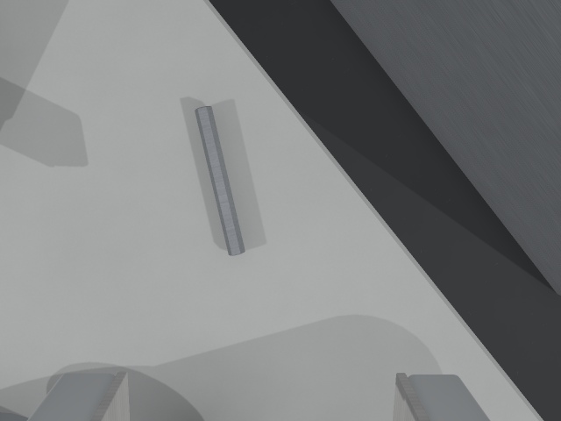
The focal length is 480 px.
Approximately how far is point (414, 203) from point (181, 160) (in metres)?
0.91

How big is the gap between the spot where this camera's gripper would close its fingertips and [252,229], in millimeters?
99

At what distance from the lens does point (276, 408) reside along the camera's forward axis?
0.22 metres

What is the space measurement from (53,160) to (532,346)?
3.783 ft

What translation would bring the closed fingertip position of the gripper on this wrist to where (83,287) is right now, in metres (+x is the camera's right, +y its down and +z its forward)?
(-0.082, -0.015, 0.091)

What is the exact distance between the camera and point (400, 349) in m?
0.21

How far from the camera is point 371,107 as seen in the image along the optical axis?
1034 mm

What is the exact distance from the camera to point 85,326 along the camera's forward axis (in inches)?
8.36

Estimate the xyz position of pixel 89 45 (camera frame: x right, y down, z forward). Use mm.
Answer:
(-80, -70, 201)

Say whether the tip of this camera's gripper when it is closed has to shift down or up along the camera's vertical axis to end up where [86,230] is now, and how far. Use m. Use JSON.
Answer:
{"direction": "up", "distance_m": 0.040}

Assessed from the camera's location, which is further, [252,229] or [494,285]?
[494,285]

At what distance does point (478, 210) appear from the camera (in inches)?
41.55

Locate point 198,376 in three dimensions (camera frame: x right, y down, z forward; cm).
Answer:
(-3.7, 7.5, 21.5)

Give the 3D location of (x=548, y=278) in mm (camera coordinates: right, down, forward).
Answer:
(590, 150, 1053)

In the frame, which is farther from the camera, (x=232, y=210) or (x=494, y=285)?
(x=494, y=285)

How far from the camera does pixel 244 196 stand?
0.21m

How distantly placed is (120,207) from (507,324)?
1079 mm

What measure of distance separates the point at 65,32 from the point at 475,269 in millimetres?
1035

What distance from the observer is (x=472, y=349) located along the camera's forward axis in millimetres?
215

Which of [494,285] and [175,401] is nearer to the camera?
[175,401]

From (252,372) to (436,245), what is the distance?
0.92 meters

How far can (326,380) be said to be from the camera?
0.21 m

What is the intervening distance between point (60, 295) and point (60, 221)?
3.3 cm

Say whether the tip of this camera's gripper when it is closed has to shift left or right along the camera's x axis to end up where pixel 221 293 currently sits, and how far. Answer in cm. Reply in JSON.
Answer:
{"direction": "left", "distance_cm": 2.2}

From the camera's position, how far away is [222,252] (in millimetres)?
210
